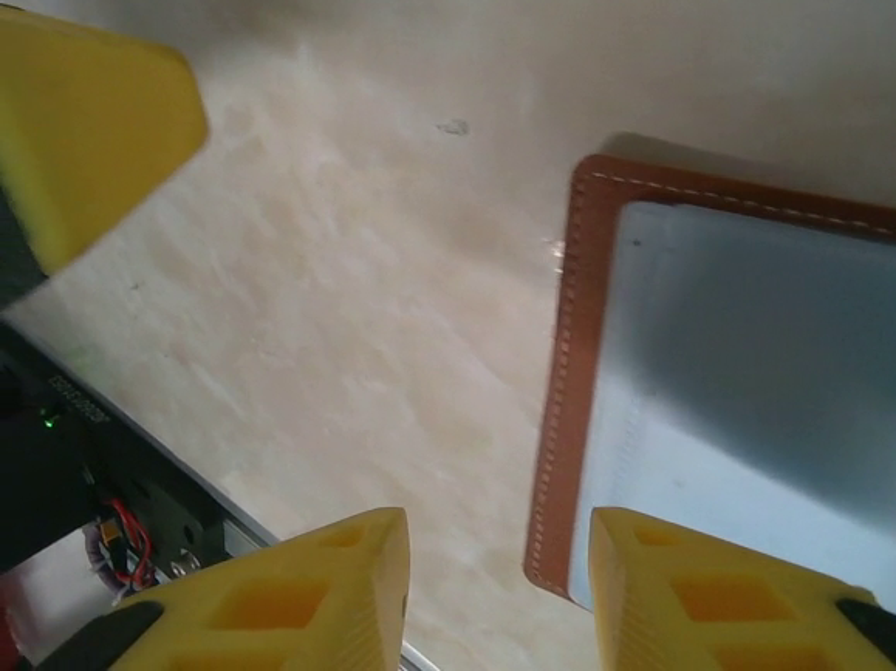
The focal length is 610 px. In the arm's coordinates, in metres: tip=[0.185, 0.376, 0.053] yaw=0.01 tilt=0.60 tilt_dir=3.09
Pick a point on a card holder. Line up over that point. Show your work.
Card holder: at (774, 378)
Going straight down, the gripper lands at: (598, 425)
Gap right in the image ~ 0.030 m
Gap up in the image ~ 0.021 m
Image right, in the arm's axes = (cos(yaw), sin(yaw)) = (cos(0.01), sin(0.01)) = (1.000, 0.010)
Image up, in the arm's axes = (-sin(yaw), cos(yaw)) = (-0.010, 1.000)
Move = gap right * image right + gap up * image up = 0.030 * (1.000, 0.010) + 0.021 * (-0.010, 1.000) = (0.030, 0.021) m
New position = tip + move = (0.185, 0.376) + (0.030, 0.021) = (0.215, 0.397) m
Distance to move = sqrt(0.030**2 + 0.021**2) = 0.037 m
Already lined up (within 0.02 m)? 0.037 >= 0.02, so no
